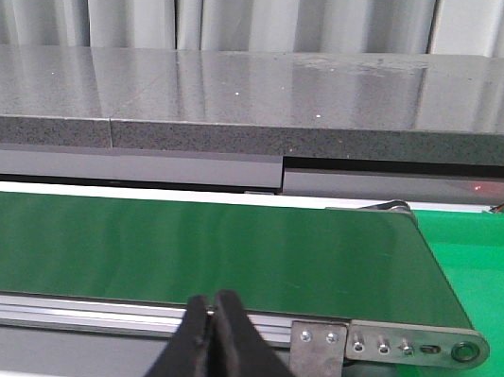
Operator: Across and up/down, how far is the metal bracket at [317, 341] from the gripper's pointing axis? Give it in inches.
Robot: Right: 2.6 inches, then down: 4.5 inches.
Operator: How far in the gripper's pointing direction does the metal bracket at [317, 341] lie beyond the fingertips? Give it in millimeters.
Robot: 149 millimeters.
